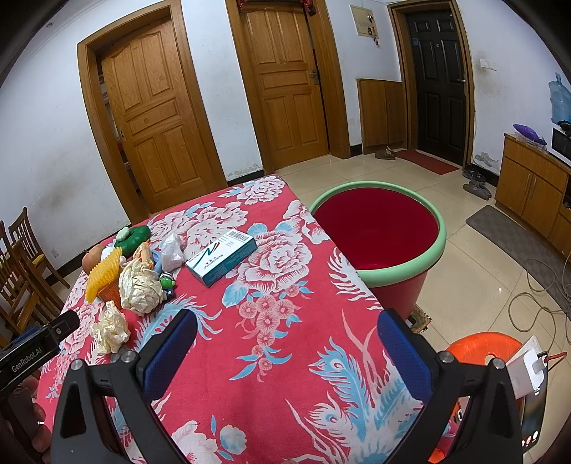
How far does the point at <288, 208> lie from the point of view of this shot? A rough figure will do.
37 cm

How far does the point at <301, 63> lie from the point of view of this shot? A rough figure will do.
166 cm

How far does the point at <143, 293> lie from the point of view of this shot? A rough figure will do.
21 cm

How far does the point at <402, 363> lie from the point of view of this shot? A rough figure will do.
8 cm

How far does the point at <196, 77> lie from the point of view of this shot? A rough figure will do.
124 cm

How far does the point at <344, 341> lie from the point of view of this shot? A rough figure will do.
17 cm

Estimate depth: the point at <278, 205>. A rough figure will do.
39 cm

